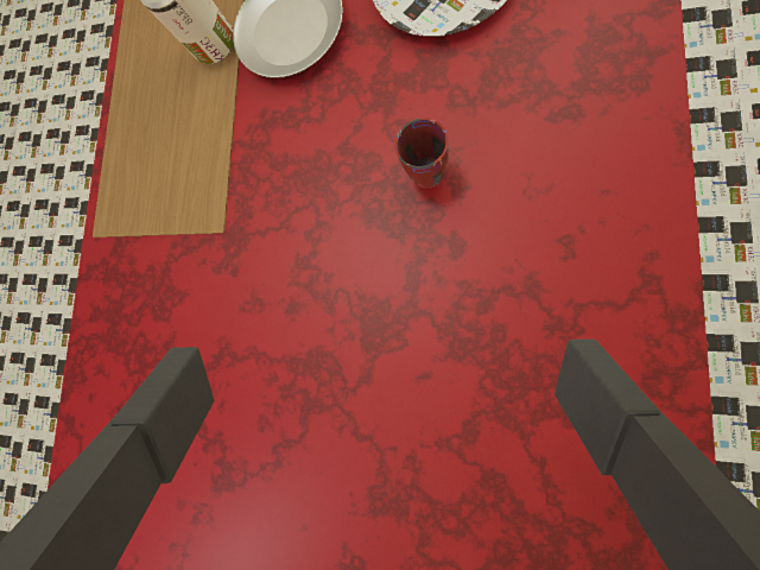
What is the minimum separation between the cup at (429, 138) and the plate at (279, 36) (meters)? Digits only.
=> 0.20
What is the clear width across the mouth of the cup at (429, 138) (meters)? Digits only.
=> 0.05
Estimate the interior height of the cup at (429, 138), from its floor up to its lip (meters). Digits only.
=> 0.07
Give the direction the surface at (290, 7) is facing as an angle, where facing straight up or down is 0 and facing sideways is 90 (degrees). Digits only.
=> 0
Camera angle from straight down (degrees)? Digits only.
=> 15
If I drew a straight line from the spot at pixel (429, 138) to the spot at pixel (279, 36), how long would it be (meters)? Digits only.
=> 0.31
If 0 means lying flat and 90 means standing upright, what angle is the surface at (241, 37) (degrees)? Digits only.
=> 26
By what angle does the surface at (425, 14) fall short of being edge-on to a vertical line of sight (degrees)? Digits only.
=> 90
